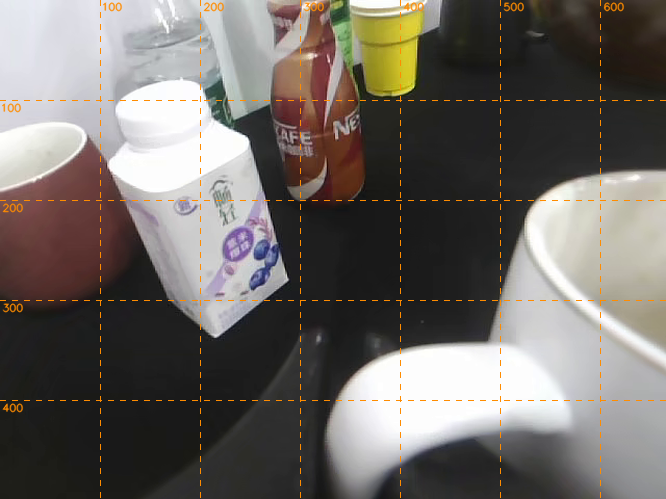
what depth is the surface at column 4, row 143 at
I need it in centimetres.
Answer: 31.0 cm
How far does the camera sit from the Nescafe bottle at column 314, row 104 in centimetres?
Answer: 30.7 cm
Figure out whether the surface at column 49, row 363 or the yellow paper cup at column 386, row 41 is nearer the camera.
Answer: the surface at column 49, row 363
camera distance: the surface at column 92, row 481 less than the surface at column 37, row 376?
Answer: yes
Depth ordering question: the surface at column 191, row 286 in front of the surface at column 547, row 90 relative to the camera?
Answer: yes
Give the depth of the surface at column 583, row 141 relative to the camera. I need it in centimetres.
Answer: 37.7 cm
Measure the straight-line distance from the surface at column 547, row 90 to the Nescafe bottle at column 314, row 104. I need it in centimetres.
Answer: 24.7 cm
